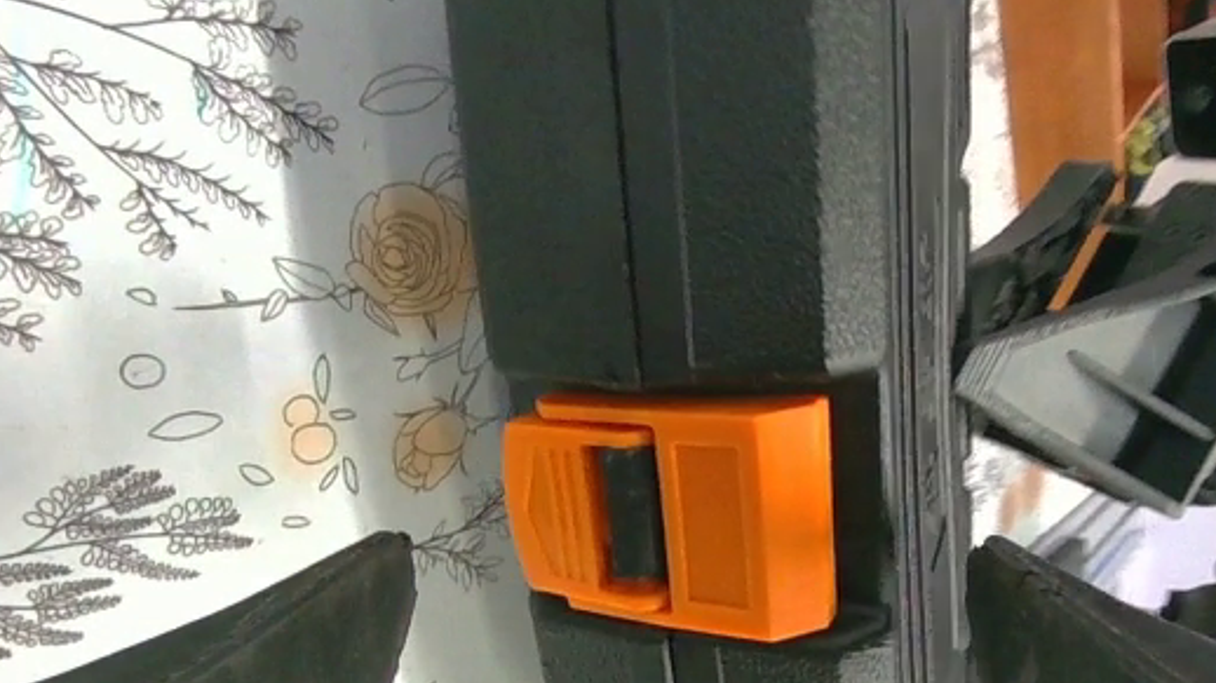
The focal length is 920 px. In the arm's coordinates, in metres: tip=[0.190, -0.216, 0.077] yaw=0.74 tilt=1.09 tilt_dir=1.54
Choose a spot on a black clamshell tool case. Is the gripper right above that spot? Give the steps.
Black clamshell tool case: at (710, 52)
Going straight down, the gripper lands at: (685, 548)
Gap right in the image ≈ -0.011 m, after correcting for the viewing angle (in raw pixels, the point is right of the landing spot)
Gap up in the image ≈ 0.074 m
Image right, in the arm's axes = (cos(yaw), sin(yaw)) = (cos(0.74), sin(0.74)) = (0.738, 0.674)
Image up, in the arm's axes = (-sin(yaw), cos(yaw)) = (-0.674, 0.738)
Move = gap right * image right + gap up * image up = -0.011 * (0.738, 0.674) + 0.074 * (-0.674, 0.738) = (-0.058, 0.047) m
Target = tip + move = (0.190, -0.216) + (-0.058, 0.047) = (0.132, -0.169) m
Distance to move = sqrt((-0.058)^2 + 0.047^2) = 0.075 m
Lined up (within 0.02 m)? 0.075 >= 0.02, so no
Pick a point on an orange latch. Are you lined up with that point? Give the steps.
Orange latch: at (745, 463)
Going straight down, the gripper lands at: (685, 548)
Gap right in the image ≈ -0.008 m, after correcting for the viewing angle (in raw pixels, the point is right of the landing spot)
Gap up in the image ≈ 0.018 m
Image right, in the arm's axes = (cos(yaw), sin(yaw)) = (cos(0.74), sin(0.74)) = (0.738, 0.674)
Image up, in the arm's axes = (-sin(yaw), cos(yaw)) = (-0.674, 0.738)
Move = gap right * image right + gap up * image up = -0.008 * (0.738, 0.674) + 0.018 * (-0.674, 0.738) = (-0.018, 0.008) m
Target = tip + move = (0.190, -0.216) + (-0.018, 0.008) = (0.172, -0.208) m
Distance to move = sqrt((-0.018)^2 + 0.008^2) = 0.01970 m
Lined up (within 0.02 m)? 0.01970 < 0.02, so yes
